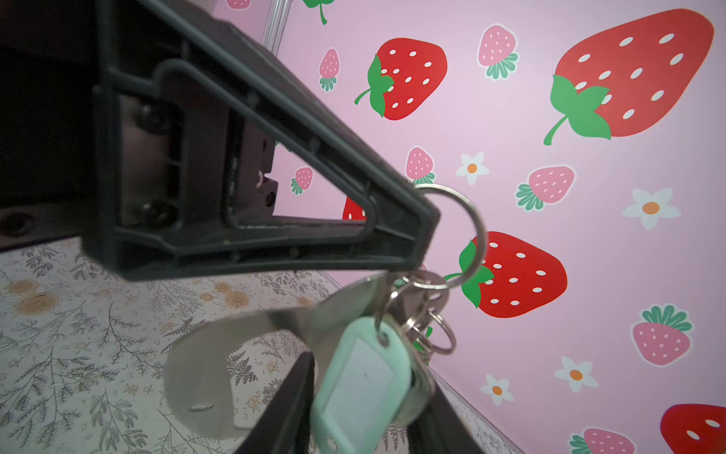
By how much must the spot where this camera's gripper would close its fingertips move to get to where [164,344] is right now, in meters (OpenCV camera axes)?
(-0.298, 0.127, 0.296)

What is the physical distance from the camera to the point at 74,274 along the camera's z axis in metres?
0.419

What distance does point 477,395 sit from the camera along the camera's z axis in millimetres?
568

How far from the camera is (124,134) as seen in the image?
56 mm

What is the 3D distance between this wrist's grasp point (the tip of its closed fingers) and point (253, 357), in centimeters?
41.8

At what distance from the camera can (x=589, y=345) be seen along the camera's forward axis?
18.29 inches

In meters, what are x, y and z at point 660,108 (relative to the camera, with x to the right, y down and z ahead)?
(0.465, -0.163, 0.391)

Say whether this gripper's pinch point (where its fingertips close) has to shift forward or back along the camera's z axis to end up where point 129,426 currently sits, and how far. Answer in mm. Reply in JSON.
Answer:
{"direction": "forward", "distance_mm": 207}

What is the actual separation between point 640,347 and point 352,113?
71.5 cm

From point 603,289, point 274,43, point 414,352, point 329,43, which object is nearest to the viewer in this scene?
point 414,352

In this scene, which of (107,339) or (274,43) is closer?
(107,339)

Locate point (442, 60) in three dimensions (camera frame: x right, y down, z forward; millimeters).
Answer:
(179, -320, 542)

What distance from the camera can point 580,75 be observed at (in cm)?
43.3

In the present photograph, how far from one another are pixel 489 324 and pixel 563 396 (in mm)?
170

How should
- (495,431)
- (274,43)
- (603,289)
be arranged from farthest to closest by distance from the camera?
(274,43) > (495,431) > (603,289)

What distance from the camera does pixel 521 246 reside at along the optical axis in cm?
50.4

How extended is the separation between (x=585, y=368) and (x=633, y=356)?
0.072 m

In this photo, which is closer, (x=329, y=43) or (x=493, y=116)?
(x=493, y=116)

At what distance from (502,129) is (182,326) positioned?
2.206 feet

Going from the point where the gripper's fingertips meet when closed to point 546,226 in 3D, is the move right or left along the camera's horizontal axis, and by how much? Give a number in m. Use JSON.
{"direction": "right", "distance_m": 0.356}

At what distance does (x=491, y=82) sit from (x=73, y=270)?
2.677ft

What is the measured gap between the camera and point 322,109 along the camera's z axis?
2.49 inches

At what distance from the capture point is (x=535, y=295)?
0.500 metres

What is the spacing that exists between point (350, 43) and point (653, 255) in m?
0.725

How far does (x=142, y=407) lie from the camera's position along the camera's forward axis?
1.051 feet

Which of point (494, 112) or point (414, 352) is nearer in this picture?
point (414, 352)

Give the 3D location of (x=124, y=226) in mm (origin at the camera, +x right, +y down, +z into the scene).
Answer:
(-57, 1, 62)
